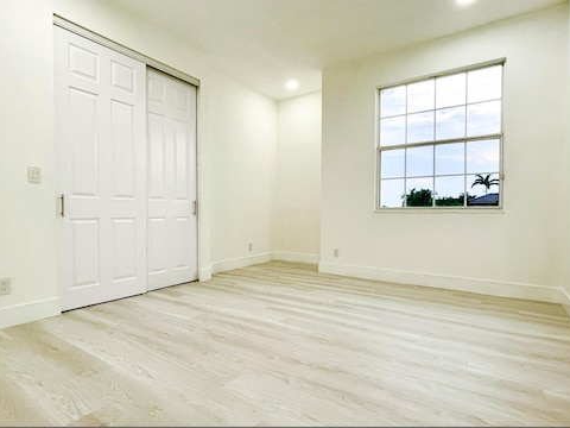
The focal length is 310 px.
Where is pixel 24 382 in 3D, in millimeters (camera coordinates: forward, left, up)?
(1493, 1254, -808)

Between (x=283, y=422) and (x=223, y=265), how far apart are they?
11.0ft

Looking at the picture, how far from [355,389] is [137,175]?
2.73 metres

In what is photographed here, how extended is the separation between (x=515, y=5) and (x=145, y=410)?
4271mm

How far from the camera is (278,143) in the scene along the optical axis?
214 inches

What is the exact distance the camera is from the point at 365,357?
1806mm

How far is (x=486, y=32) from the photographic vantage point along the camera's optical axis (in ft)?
10.8

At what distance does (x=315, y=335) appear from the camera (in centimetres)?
211

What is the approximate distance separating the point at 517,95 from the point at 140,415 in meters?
4.01

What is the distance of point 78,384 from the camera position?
1.48 metres

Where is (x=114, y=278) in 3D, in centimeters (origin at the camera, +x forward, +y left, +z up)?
(295, 161, -61)

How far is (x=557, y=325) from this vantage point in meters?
2.38

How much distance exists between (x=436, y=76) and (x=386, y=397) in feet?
11.5

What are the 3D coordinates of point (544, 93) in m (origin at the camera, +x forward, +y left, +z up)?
(3.04, -2.50, 1.16)

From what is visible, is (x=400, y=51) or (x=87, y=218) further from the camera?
(x=400, y=51)

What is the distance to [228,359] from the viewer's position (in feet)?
5.76

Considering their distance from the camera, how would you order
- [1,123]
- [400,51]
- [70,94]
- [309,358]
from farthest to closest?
[400,51] > [70,94] > [1,123] > [309,358]

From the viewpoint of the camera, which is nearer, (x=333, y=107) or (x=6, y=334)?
(x=6, y=334)

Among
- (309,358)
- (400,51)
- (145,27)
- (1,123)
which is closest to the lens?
(309,358)

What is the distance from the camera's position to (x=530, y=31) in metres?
3.09

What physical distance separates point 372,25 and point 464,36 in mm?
1031

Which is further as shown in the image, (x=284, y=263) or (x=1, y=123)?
(x=284, y=263)

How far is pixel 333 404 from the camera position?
1.35 meters
